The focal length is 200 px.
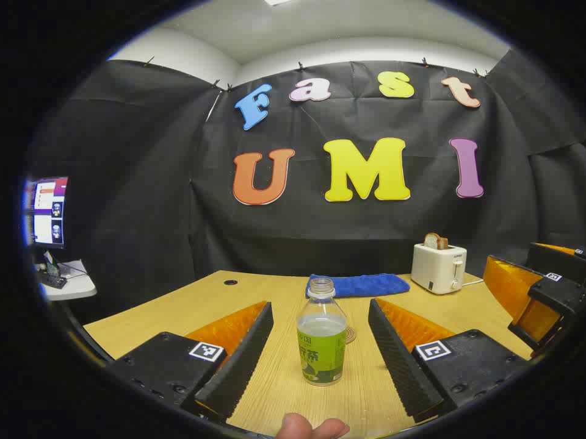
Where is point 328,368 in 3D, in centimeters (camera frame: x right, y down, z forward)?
(3.1, 19.2, 15.7)

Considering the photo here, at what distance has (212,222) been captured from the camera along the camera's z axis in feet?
2.880

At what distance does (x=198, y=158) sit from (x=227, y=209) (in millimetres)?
416

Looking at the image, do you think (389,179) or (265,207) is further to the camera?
(265,207)

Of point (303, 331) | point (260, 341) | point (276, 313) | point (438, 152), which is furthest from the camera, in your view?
point (438, 152)

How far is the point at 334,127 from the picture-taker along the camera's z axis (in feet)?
2.432

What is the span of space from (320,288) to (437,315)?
36.5 cm

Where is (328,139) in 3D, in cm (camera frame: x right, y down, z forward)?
(14.0, -38.4, 74.6)

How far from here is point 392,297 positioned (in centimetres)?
46.2

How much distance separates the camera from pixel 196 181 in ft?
3.010

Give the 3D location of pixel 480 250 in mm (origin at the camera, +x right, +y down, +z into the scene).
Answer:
(779, 148, 523)

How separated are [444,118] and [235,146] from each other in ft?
3.392

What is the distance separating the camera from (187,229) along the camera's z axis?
86.2cm

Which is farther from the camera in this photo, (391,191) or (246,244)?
(246,244)

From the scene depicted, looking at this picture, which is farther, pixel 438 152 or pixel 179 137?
pixel 179 137

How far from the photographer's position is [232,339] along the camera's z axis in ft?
0.293

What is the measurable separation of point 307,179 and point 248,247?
40.3 centimetres

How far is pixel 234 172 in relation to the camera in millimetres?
897

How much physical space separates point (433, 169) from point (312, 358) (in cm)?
79.8

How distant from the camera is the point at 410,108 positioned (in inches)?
24.65

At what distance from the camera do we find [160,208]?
2.476ft

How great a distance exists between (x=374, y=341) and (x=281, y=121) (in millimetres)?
1024

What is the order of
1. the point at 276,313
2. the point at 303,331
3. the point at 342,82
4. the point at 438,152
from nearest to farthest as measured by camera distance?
the point at 303,331 → the point at 276,313 → the point at 438,152 → the point at 342,82
